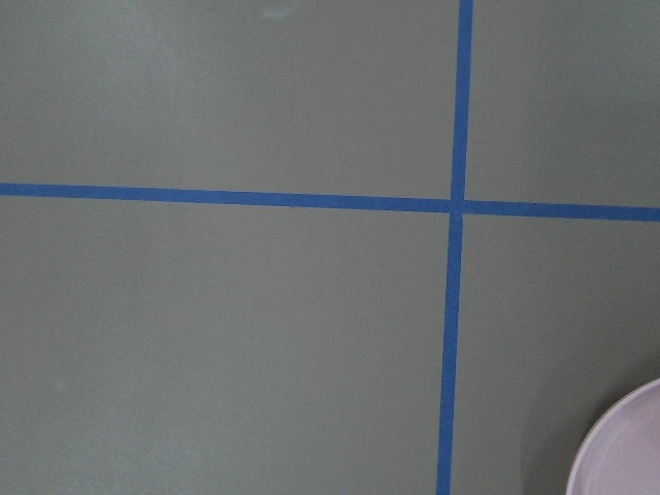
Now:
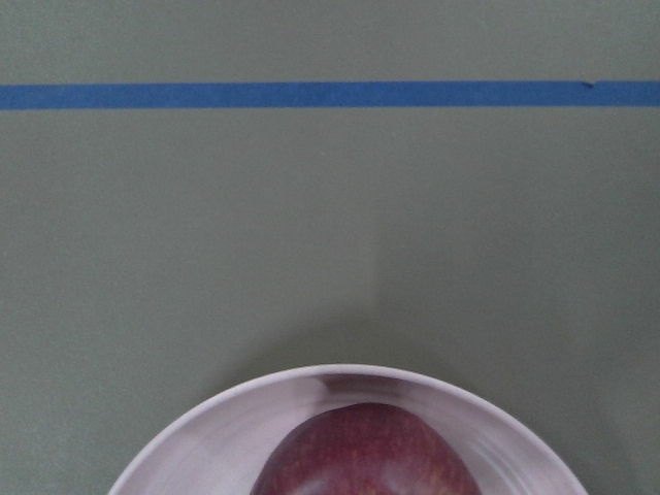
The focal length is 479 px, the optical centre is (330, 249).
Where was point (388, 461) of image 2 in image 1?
out of view
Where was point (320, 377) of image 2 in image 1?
out of view
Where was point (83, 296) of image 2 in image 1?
[542, 323]
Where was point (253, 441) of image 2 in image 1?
[649, 411]
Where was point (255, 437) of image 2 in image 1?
[651, 408]
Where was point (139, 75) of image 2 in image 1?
[584, 200]
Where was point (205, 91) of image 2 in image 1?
[622, 211]
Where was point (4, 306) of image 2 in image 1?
[494, 326]
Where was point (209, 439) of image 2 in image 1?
[632, 407]
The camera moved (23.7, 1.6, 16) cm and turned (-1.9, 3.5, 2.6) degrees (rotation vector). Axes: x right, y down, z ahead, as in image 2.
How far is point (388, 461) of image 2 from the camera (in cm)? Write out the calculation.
Match in image 1: out of view, so can't triangulate
Depth by eye: about 13.4 cm
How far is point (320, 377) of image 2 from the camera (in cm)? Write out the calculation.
Match in image 1: out of view, so can't triangulate
Depth by eye: about 17.3 cm
